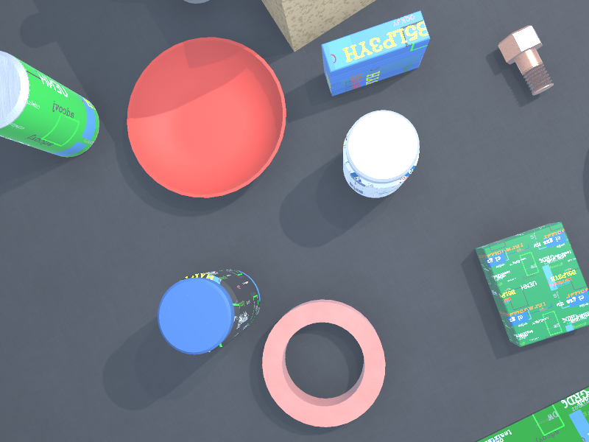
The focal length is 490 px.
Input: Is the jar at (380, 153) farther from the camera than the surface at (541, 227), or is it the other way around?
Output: surface at (541, 227)
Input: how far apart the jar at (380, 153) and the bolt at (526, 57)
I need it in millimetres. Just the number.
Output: 187
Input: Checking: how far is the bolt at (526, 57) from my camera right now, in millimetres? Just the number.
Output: 446
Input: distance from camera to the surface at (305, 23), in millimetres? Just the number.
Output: 451
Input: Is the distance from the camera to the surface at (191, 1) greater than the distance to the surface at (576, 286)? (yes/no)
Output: Yes.
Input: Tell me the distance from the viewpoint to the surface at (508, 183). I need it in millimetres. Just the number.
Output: 465
